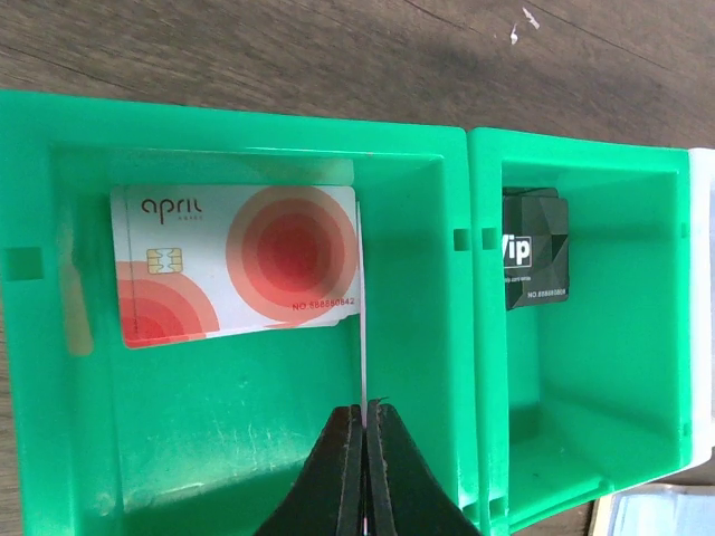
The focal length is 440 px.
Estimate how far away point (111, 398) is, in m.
0.162
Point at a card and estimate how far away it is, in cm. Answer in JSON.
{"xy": [217, 261], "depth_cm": 16.0}
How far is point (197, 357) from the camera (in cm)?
17.7
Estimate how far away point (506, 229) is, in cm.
20.9
